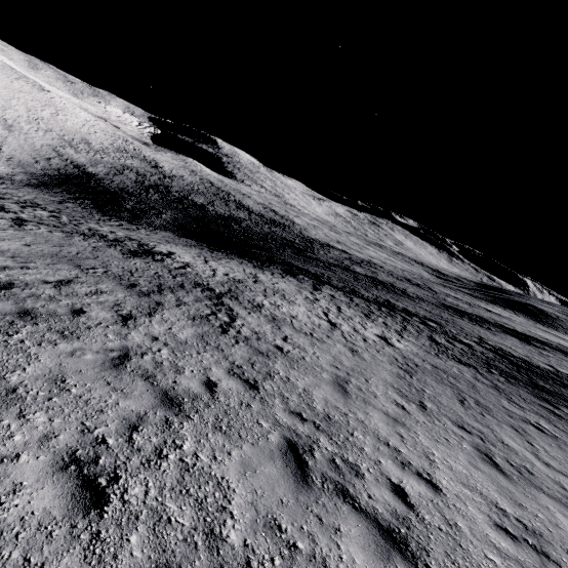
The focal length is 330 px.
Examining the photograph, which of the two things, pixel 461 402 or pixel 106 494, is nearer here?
pixel 106 494

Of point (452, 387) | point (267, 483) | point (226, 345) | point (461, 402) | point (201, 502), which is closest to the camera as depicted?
point (201, 502)

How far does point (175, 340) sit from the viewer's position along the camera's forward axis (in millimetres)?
8748

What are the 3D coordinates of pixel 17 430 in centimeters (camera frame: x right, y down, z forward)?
(-343, 189, 434)

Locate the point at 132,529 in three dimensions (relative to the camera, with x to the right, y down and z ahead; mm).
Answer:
(-1617, 2637, 3600)

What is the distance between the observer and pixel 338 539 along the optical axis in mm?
4380

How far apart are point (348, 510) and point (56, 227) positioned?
75.4 feet

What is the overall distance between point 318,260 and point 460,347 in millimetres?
30796

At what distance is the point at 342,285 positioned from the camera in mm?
35647

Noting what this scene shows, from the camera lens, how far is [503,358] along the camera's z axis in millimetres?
22158

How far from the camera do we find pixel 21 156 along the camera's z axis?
63.0 metres

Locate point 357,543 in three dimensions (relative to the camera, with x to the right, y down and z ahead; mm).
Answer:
(986, 3477, 4418)

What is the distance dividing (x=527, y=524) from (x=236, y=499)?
5.81m

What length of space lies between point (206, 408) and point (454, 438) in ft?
22.5

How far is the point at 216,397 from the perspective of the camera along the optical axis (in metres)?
6.74

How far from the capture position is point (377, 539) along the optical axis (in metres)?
4.60

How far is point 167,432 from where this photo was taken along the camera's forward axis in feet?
17.2

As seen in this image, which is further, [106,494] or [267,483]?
[267,483]

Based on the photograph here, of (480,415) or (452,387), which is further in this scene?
(452,387)

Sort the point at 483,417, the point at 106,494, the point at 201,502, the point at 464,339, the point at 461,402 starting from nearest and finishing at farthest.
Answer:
the point at 106,494 < the point at 201,502 < the point at 483,417 < the point at 461,402 < the point at 464,339

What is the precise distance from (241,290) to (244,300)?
2387 millimetres

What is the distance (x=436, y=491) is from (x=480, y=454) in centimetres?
317

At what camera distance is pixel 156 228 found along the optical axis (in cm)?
4880
